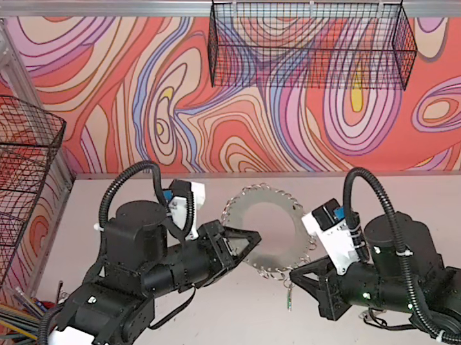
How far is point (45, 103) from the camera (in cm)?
110.5
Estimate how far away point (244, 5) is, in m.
0.909
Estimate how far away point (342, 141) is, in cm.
121.4
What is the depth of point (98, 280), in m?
0.556
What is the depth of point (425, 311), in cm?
51.9
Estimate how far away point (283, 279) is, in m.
0.700
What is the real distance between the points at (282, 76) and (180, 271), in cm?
64.4
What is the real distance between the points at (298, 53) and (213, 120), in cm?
26.6
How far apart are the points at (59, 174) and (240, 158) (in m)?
0.472
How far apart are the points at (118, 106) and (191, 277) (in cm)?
66.8
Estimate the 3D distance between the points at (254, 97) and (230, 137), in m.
0.132
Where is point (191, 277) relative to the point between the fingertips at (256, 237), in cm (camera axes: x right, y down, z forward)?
-8.0, 4.9, -9.0
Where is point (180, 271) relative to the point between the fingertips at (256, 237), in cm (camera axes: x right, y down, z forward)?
-9.1, 3.9, -10.5
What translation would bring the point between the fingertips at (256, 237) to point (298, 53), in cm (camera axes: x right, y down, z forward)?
7.7, -39.1, 33.4
